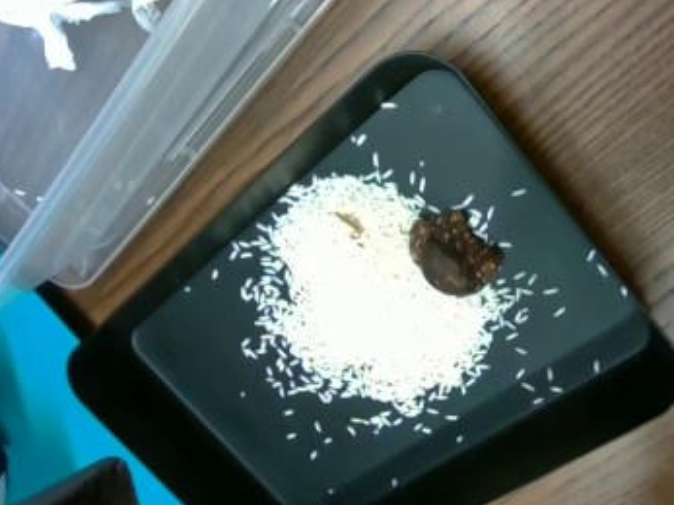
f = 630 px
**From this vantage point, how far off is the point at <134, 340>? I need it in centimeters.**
The depth is 38.4 centimetres.

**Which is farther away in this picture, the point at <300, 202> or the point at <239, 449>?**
Looks like the point at <239, 449>.

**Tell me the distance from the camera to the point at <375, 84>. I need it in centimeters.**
Close to 28.1 centimetres.

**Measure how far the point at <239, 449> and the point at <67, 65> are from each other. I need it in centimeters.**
They're about 22.9 centimetres apart.

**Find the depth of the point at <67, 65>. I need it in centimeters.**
Around 31.8 centimetres.

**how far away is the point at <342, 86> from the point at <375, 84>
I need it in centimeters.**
Estimated: 1.7 centimetres.

